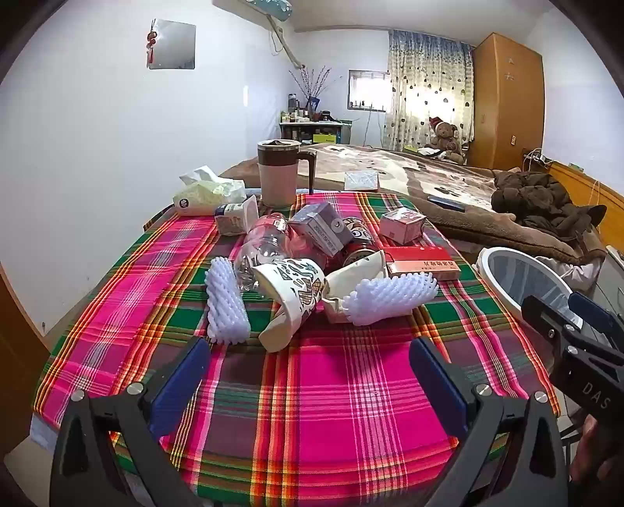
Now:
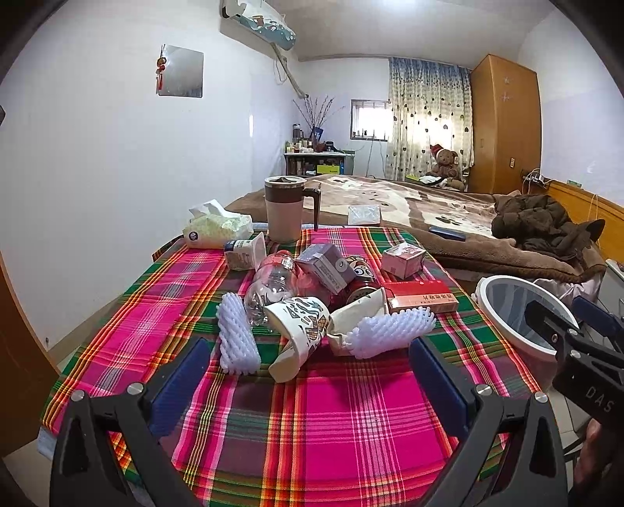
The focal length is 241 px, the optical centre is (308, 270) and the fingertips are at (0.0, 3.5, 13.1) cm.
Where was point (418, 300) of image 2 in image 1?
[419, 266]
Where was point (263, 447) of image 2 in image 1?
[253, 424]
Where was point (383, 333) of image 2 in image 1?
[383, 297]
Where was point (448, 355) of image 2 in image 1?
[451, 325]
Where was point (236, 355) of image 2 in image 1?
[224, 323]
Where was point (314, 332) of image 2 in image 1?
[308, 296]
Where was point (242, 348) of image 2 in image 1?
[230, 315]
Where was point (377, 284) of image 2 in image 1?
[375, 247]
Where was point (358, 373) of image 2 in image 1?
[356, 342]
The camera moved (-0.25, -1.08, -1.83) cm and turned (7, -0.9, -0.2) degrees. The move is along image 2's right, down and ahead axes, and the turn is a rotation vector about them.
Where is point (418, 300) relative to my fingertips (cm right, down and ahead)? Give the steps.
In image 1: (419, 266)
Lens distortion: small
Corrected for the turn = (419, 266) rotated by (-7, 0.9, 0.2) degrees = (424, 296)
Shift in x = 424 − 418 = 6 px, too small to triangulate
Estimated depth ≈ 29.6 cm
Right of the camera ≈ 14.6 cm
Down from the camera ≈ 4.1 cm
Offset = (right, down, depth) − fingertips = (14.6, 4.1, 29.6) − (0.0, 3.5, 13.1) = (14.6, 0.6, 16.5) cm
Between the fingers? no
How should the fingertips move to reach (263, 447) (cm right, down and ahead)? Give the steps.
In image 1: (253, 424)
Lens distortion: too large to triangulate
Estimated depth ≈ 14.8 cm
Right of the camera ≈ -3.5 cm
Down from the camera ≈ 13.8 cm
Offset = (right, down, depth) − fingertips = (-3.5, 13.8, 14.8) − (0.0, 3.5, 13.1) = (-3.5, 10.3, 1.7) cm
Between the fingers? no
